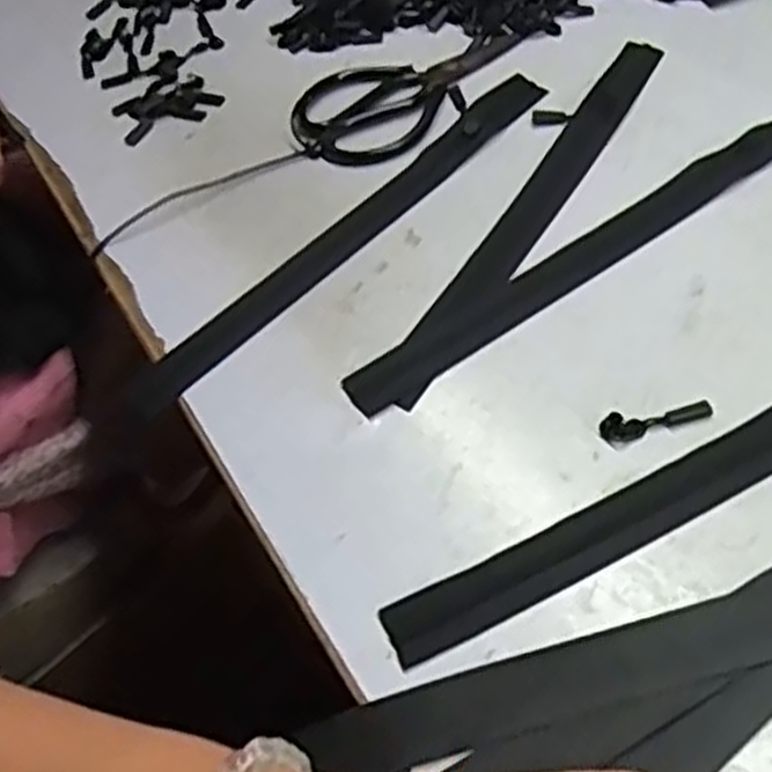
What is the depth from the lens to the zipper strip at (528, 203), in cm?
58.8
